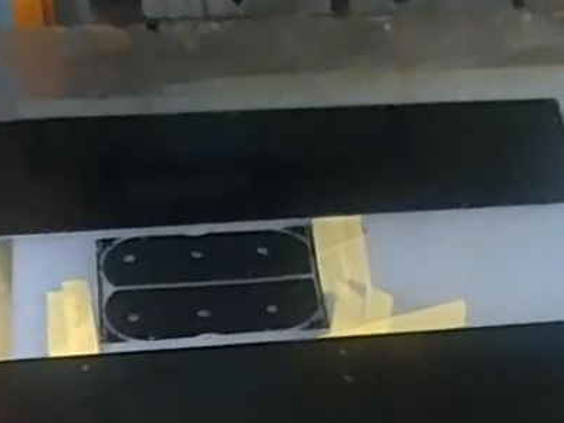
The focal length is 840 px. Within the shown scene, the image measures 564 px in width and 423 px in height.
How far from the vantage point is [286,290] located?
63.1cm

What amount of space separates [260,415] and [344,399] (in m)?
0.06

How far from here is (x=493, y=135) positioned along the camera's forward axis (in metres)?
0.75

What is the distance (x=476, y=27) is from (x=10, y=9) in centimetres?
70.2

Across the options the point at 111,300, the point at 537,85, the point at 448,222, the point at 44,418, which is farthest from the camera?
the point at 537,85

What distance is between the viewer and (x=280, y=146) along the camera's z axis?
0.80 meters

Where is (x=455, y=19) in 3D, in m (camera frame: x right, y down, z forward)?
(0.152, -0.171, 0.797)

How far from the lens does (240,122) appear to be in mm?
798

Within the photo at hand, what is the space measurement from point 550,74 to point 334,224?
0.25m

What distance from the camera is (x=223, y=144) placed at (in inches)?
31.63

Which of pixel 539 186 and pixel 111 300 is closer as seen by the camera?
pixel 111 300

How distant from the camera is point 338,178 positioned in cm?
79.9

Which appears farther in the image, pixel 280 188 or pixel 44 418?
pixel 280 188

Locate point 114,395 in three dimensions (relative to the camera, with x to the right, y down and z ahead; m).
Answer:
(-0.115, 0.126, 0.565)

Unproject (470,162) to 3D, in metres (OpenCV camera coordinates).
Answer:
(0.160, -0.041, 0.758)

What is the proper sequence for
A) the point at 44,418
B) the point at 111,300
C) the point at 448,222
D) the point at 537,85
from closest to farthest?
the point at 44,418, the point at 111,300, the point at 448,222, the point at 537,85

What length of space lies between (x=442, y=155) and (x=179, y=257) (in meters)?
0.27

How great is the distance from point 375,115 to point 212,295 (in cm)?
25.1

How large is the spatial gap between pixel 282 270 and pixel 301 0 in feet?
1.59

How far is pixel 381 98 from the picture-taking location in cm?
77.3

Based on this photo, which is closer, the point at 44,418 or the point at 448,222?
the point at 44,418

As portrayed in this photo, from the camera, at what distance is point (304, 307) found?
2.049 feet

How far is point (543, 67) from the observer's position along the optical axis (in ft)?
2.53
